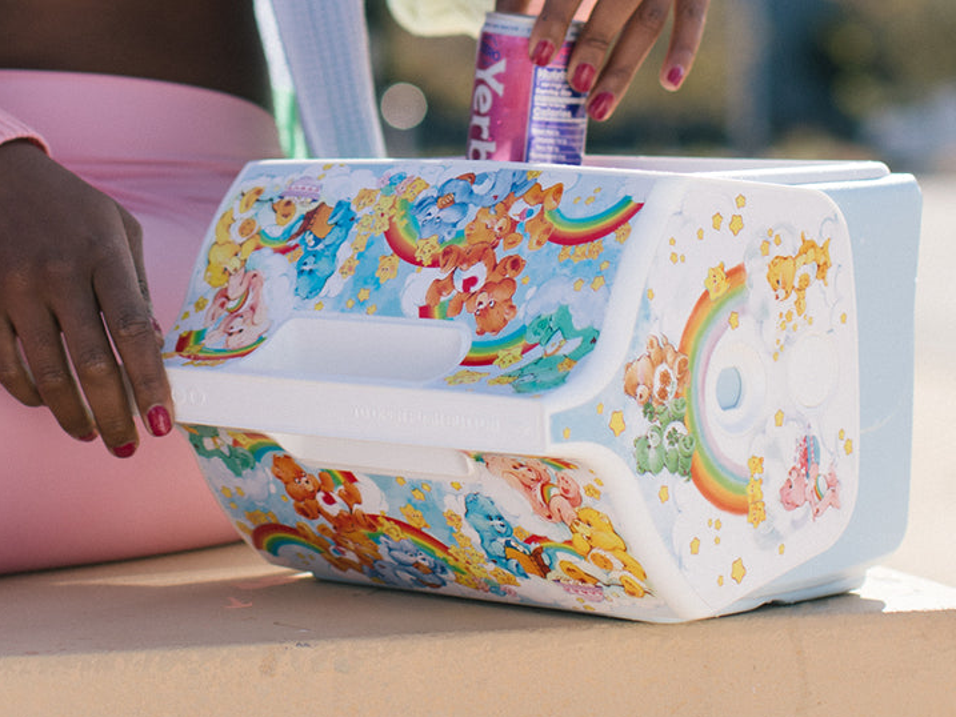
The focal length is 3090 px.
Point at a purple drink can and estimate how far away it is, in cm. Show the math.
Position in the image: (523, 99)
Opposite edges: (499, 12), (540, 160)
Apparent size = sqrt((540 - 499)^2 + (160 - 12)^2) = 154 px
Real size ≈ 7.6 cm
Depth = focal length * real size / apparent size = 3090 * 7.6 / 154 = 152.5 cm
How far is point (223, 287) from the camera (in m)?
1.503
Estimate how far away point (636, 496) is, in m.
1.352
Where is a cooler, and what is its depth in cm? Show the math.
Position in the image: (559, 377)
Opposite edges: (167, 365), (910, 389)
Apparent size = sqrt((910 - 167)^2 + (389 - 365)^2) = 743 px
Real size ≈ 34.3 cm
Depth = focal length * real size / apparent size = 3090 * 34.3 / 743 = 142.6 cm
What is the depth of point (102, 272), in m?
1.472
